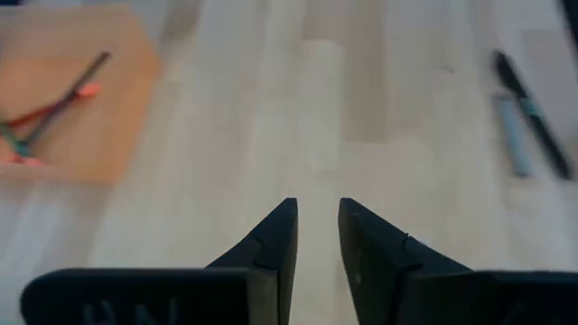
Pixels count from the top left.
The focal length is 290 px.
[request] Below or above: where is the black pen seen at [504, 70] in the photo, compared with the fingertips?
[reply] Above.
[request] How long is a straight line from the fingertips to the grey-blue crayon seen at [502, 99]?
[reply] About 28.3 cm.
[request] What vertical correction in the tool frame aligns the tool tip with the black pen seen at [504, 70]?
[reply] 4.6 cm up.
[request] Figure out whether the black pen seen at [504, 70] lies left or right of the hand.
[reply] Right.
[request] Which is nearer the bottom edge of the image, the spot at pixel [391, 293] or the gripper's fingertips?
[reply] The spot at pixel [391, 293].
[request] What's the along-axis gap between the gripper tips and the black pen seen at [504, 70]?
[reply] About 21.8 cm.
